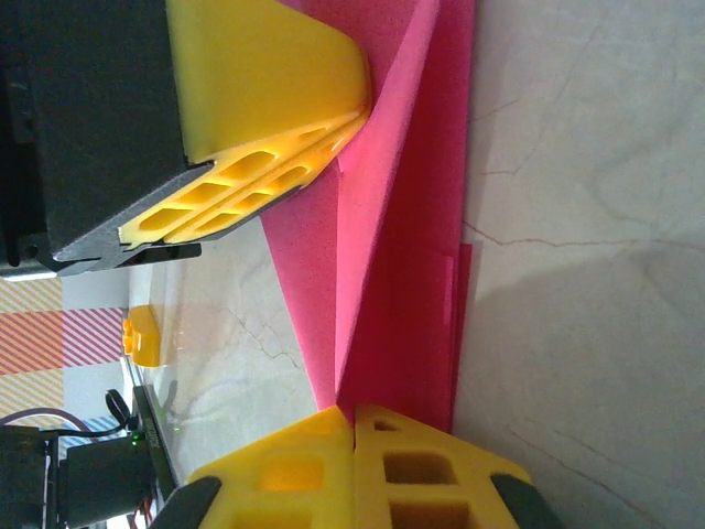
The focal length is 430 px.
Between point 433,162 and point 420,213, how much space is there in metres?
0.010

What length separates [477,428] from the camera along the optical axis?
80 millimetres

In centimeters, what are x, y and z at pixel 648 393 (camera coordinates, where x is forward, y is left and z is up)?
(5.6, -3.9, -1.7)

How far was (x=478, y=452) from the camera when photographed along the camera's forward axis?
0.069 meters

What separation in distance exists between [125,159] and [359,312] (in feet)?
0.187

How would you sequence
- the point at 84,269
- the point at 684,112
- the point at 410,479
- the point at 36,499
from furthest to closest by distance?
the point at 36,499 → the point at 84,269 → the point at 410,479 → the point at 684,112

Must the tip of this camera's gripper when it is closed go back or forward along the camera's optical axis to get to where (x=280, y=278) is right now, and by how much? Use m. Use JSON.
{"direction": "forward", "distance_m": 0.047}

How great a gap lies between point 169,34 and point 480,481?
0.282ft

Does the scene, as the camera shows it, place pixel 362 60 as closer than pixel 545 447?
No

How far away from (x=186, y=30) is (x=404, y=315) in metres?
0.067

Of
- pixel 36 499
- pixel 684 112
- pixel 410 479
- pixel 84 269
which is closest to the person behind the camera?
pixel 684 112

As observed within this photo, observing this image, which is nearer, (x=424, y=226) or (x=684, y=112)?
(x=684, y=112)

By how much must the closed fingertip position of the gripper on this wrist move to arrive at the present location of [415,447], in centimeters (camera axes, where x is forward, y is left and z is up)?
(-2.1, -1.0, 0.5)

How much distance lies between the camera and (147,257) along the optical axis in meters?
0.128

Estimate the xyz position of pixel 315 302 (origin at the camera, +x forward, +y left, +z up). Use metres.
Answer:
(0.124, 0.009, -0.010)

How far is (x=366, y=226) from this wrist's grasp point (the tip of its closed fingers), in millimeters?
45

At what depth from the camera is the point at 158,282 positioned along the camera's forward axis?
36.7 cm

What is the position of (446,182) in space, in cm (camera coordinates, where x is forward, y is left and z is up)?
(8.3, -1.9, 1.6)

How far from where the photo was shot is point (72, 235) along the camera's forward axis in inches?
3.16

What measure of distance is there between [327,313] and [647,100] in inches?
3.36

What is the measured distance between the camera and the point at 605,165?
6.0 centimetres

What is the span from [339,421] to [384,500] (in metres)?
0.026

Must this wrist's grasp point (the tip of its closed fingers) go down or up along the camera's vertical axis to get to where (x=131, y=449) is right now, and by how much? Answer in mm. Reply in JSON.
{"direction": "down", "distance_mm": 119}

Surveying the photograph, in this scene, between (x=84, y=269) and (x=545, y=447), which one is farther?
(x=84, y=269)

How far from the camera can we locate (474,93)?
8.0 centimetres

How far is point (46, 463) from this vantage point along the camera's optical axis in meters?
0.333

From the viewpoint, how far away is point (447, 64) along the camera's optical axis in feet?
0.266
